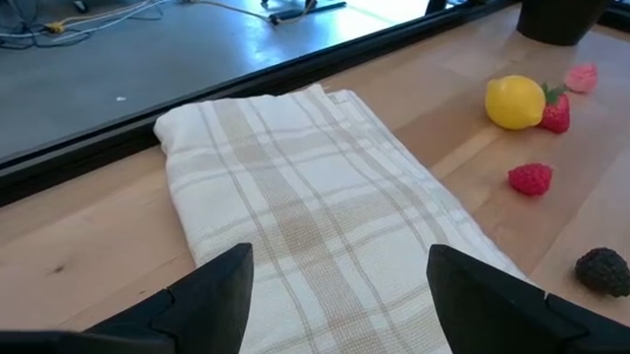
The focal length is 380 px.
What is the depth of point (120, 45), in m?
2.227
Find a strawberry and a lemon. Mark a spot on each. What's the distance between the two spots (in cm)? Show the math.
Strawberry: pixel (557, 113), depth: about 33.0 cm
Lemon: pixel (515, 96), depth: about 32.1 cm
Difference in the image plane: about 4.5 cm
Depth difference = 33.0 - 32.1 = 0.9 cm
Straight-line distance = sqrt(difference in the image plane^2 + depth difference^2) = sqrt(4.5^2 + 0.9^2) = 4.6 cm
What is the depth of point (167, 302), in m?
0.072
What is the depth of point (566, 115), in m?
0.333
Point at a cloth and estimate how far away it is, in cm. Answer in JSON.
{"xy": [297, 181], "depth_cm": 24.8}
